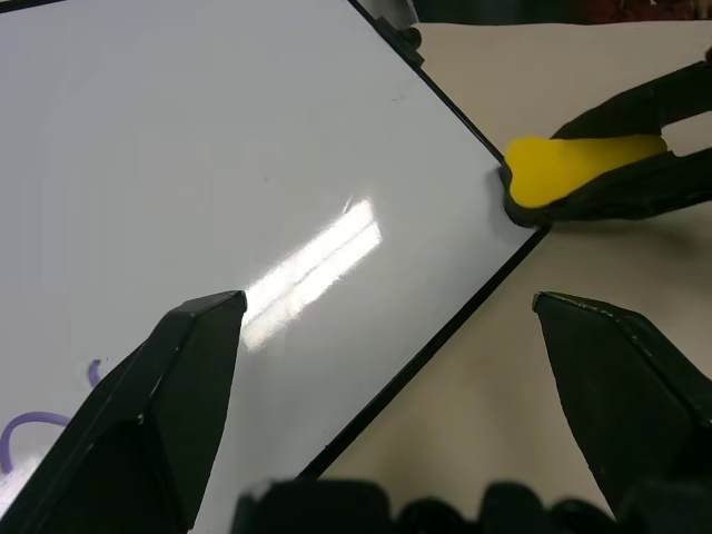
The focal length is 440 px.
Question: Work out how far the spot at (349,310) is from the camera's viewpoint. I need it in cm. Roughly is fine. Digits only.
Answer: 16

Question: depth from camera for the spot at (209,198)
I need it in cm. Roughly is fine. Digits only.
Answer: 16

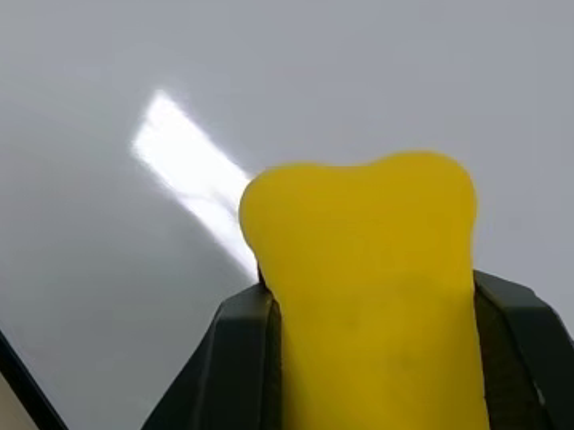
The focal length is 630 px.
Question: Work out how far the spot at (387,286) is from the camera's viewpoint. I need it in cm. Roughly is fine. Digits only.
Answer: 9

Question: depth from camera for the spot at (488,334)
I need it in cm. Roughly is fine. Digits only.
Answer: 8

